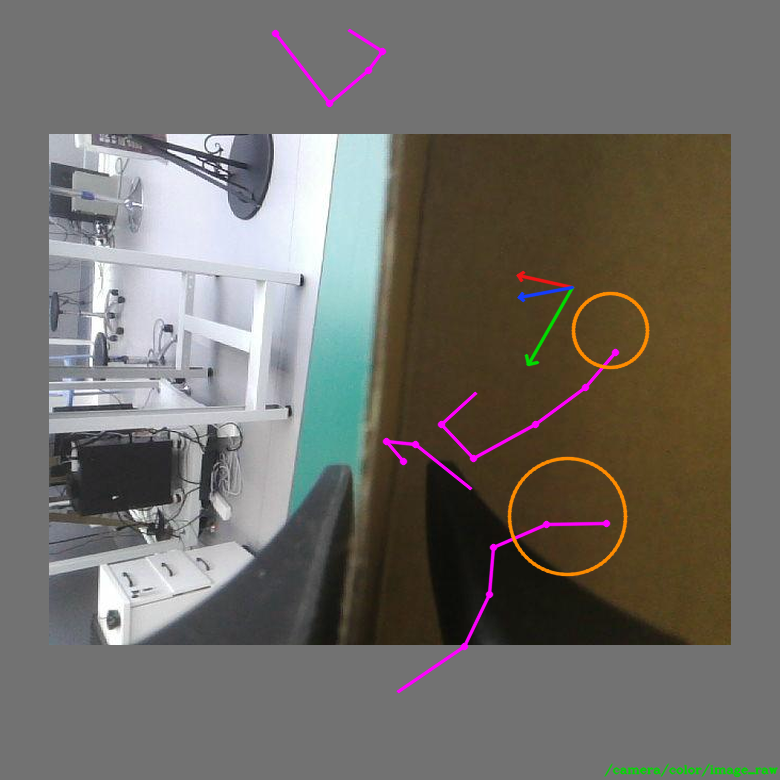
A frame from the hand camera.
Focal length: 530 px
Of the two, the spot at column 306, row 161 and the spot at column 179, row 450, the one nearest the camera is the spot at column 306, row 161.
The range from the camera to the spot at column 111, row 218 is 4.24 meters.
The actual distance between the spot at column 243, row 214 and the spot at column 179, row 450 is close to 1.30 meters.
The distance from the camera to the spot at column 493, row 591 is 0.07 meters.
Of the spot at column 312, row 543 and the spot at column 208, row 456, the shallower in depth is the spot at column 312, row 543.
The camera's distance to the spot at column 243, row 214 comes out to 2.43 meters.
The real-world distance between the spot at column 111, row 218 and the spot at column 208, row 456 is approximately 2.59 meters.
